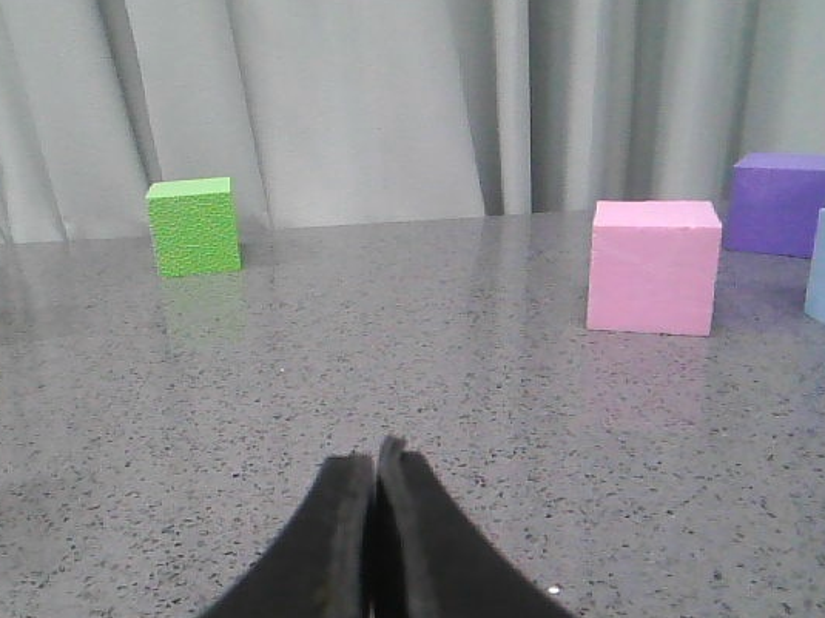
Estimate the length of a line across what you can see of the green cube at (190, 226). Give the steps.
Real span ≈ 5.9 cm
Edges: (151, 231), (234, 222)
Apparent span = sqrt((234 - 151)^2 + (231 - 222)^2) = 83 px
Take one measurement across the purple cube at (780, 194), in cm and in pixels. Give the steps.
Real span ≈ 7.3 cm
Edges: (772, 253), (786, 152)
Apparent span = sqrt((786 - 772)^2 + (253 - 152)^2) = 102 px
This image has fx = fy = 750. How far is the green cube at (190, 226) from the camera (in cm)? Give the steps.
Distance = focal length * real span / apparent span = 750 * 5.9 / 83 = 53.3 cm
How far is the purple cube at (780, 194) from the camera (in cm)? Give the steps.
Distance = focal length * real span / apparent span = 750 * 7.3 / 102 = 53.7 cm
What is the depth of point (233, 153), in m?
0.66
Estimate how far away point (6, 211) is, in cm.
68.9
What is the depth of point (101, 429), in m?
0.35
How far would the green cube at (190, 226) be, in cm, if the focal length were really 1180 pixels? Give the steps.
Distance = focal length * real span / apparent span = 1180 * 5.9 / 83 = 83.9 cm
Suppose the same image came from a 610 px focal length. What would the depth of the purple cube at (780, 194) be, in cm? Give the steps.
Distance = focal length * real span / apparent span = 610 * 7.3 / 102 = 43.7 cm
